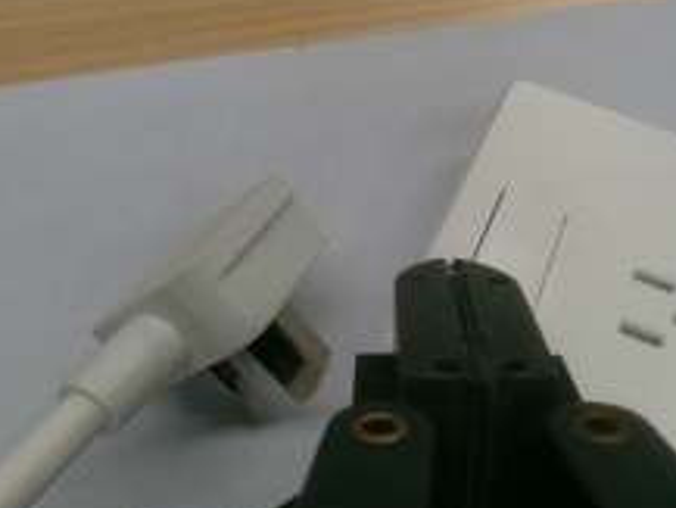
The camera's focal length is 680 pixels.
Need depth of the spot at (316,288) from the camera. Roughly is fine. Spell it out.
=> six inches
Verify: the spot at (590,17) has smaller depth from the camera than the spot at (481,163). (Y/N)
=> N
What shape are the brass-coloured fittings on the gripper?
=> They are round, like small rings.
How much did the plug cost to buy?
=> I can't tell the plug's price from a photo.
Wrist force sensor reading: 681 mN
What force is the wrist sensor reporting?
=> 681 mN
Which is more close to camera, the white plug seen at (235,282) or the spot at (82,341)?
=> the white plug seen at (235,282)
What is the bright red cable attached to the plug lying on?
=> The cable attached to the plug is white, not bright red.
